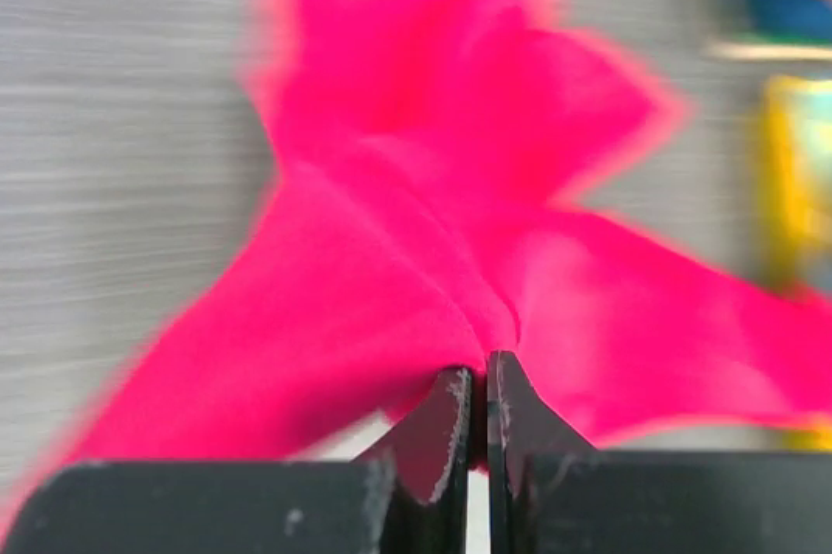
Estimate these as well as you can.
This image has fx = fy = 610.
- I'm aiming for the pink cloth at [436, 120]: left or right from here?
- Left, as far as I can tell.
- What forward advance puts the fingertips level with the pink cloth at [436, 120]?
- I'd say 293 mm.
